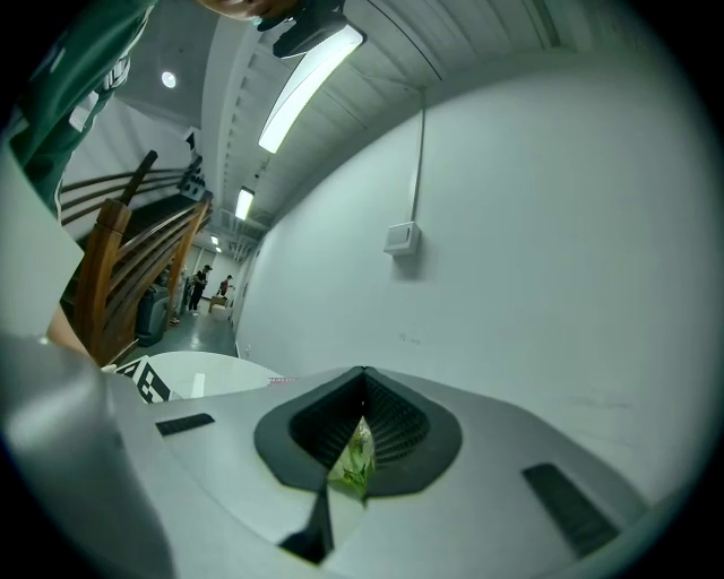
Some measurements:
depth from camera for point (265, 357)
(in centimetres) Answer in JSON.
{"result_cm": 111.7}

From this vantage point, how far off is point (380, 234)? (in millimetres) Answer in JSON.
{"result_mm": 578}

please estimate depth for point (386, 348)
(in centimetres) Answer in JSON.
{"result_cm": 42.8}

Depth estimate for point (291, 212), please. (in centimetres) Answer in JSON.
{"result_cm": 188.2}

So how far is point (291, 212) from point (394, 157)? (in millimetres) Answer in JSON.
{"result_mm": 1608}

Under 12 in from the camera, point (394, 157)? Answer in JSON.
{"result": false}

